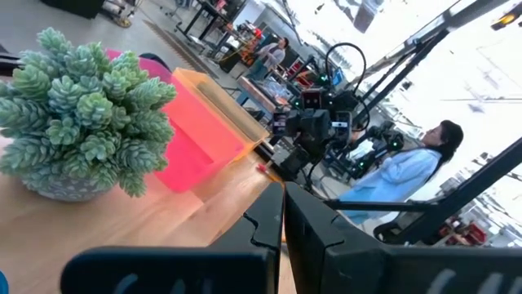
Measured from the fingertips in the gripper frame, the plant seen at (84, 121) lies 13.4 centimeters left, 1.2 centimeters up and 8.0 centimeters forward.
